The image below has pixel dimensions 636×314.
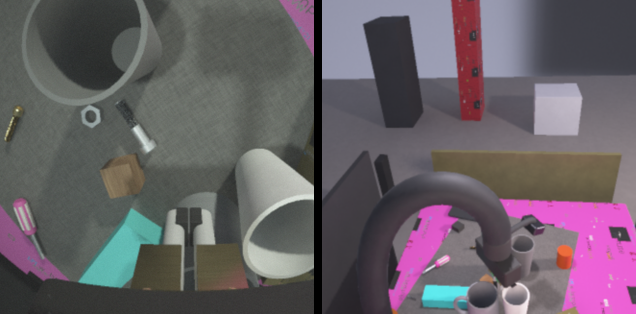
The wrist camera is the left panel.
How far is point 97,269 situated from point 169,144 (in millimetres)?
169

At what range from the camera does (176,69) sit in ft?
0.69

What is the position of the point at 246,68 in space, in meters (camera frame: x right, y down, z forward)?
(0.077, -0.079, 0.199)

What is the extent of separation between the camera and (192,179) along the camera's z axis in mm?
242

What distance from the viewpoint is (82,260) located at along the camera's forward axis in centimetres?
30.9

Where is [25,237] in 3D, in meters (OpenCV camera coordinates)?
(-0.195, 0.116, 0.316)

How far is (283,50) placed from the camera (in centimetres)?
18.7

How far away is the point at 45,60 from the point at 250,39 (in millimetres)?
166

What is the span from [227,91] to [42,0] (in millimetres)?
165

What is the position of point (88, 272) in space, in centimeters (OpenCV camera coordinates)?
(-8.7, 13.8, 27.2)

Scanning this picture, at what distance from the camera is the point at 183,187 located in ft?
0.81

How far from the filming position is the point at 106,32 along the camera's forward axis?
184mm

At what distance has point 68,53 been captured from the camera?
5.82 inches

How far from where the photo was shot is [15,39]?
0.22 metres

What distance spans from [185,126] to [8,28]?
0.750 feet

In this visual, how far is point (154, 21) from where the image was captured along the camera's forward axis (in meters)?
0.20
